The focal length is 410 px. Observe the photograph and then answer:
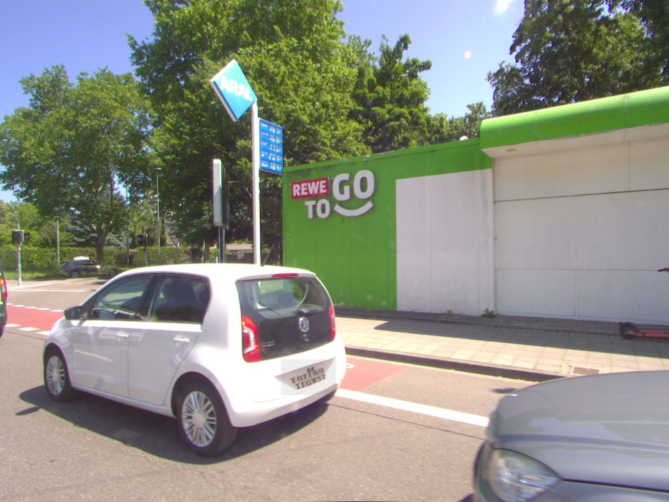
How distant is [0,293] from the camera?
798 centimetres

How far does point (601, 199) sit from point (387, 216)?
4498 mm

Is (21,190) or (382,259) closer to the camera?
(382,259)

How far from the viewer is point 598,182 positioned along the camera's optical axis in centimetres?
768

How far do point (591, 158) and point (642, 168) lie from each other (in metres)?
0.86

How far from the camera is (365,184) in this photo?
10370 mm

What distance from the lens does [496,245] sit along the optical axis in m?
8.70

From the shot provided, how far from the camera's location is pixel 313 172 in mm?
11320

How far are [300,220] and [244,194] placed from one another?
17156mm

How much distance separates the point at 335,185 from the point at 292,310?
7346mm

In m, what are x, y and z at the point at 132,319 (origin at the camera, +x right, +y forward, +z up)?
(-1.86, 3.89, -0.61)

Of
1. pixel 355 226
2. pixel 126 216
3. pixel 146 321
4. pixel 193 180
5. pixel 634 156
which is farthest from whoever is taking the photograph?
pixel 126 216

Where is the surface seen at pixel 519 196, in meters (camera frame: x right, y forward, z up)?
(3.89, 8.48, 1.09)

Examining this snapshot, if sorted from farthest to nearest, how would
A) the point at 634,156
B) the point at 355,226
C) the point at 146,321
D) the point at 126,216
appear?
1. the point at 126,216
2. the point at 355,226
3. the point at 634,156
4. the point at 146,321

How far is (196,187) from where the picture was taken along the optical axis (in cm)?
2426

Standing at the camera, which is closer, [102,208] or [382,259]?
[382,259]

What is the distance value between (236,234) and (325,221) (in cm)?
1855

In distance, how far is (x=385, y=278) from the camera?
10.1 metres

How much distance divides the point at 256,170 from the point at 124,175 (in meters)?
28.7

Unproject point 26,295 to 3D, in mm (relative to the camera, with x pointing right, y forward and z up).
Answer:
(-12953, 17986, -1814)

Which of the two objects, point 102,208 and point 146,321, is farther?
point 102,208

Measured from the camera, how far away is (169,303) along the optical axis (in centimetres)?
410

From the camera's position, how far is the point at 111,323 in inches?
159
